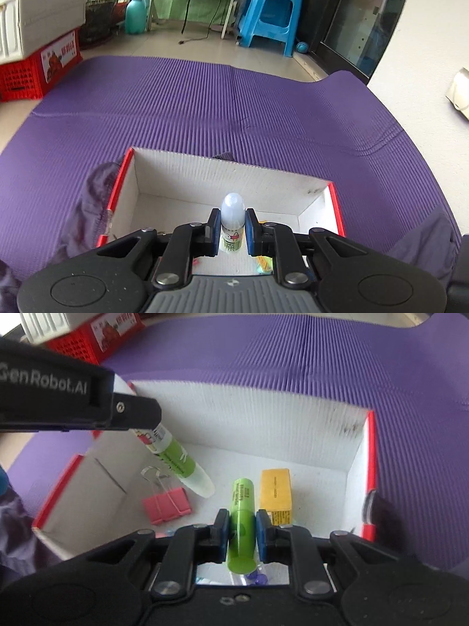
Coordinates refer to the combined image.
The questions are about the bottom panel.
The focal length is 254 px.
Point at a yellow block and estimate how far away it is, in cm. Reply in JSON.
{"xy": [275, 489], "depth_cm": 24.6}
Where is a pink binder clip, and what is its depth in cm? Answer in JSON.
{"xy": [167, 504], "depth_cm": 27.8}
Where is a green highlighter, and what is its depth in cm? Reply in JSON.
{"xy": [240, 522], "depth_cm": 12.4}
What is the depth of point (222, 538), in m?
0.095
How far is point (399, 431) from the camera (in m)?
0.361
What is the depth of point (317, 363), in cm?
52.3
